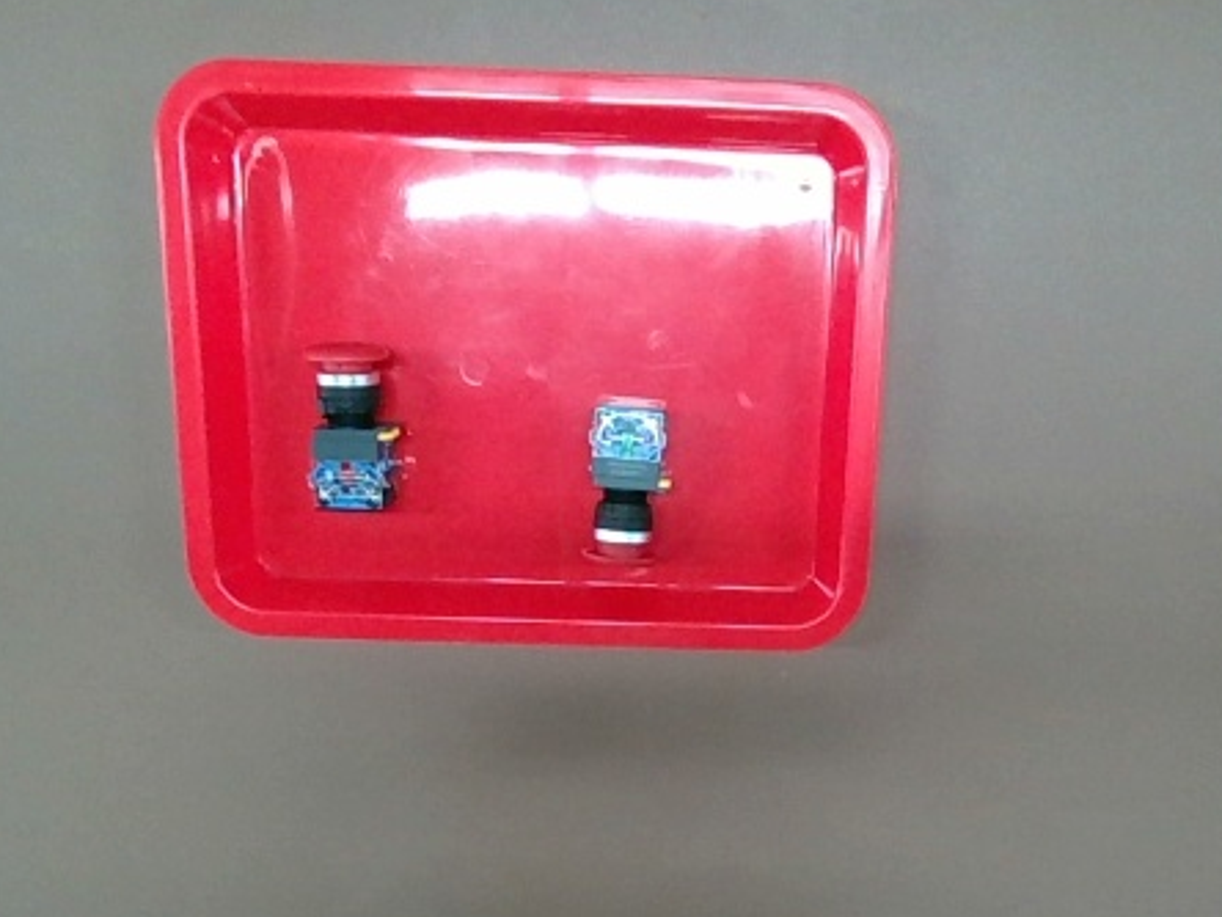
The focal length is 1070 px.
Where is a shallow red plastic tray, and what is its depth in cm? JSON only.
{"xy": [560, 243], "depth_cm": 51.2}
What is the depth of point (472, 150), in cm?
50.0
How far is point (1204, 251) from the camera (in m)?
0.52
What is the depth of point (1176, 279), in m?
0.52
